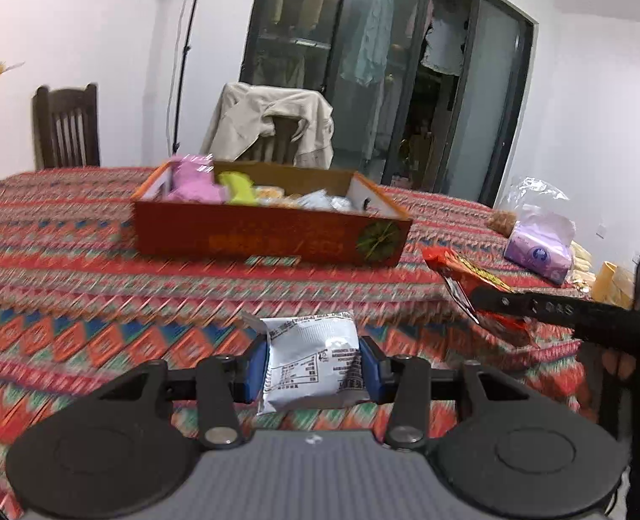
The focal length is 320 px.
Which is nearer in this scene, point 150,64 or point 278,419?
point 278,419

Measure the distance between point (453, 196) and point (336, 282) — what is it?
2580mm

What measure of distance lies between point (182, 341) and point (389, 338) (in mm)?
181

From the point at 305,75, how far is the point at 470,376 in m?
2.247

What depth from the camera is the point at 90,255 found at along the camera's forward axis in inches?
11.75

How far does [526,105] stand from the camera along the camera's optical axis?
2.143 meters

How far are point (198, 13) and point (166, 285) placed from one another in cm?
193.2

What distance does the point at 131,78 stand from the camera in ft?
4.116

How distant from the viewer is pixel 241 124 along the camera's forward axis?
121.2cm

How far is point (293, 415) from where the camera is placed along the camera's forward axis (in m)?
0.192

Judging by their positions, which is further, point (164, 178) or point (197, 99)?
point (197, 99)

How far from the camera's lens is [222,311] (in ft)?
0.891

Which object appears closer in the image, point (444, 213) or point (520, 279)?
point (520, 279)

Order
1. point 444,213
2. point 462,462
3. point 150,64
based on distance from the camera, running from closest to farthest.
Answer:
point 462,462
point 444,213
point 150,64

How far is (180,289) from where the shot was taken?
285 mm

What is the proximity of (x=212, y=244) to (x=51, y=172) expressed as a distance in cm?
60.2

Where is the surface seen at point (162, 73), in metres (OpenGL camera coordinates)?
(-0.947, 1.135, -1.499)

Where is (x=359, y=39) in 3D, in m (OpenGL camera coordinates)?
(0.307, 1.693, -1.988)

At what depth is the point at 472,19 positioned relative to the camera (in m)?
1.761

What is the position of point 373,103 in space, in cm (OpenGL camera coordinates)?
(43.0, 124.4, -226.5)

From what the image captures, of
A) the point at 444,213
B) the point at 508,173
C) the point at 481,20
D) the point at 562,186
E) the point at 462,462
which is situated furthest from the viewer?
the point at 508,173

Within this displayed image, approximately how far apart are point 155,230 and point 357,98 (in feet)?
7.654

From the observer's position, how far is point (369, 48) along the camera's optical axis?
204.9 cm
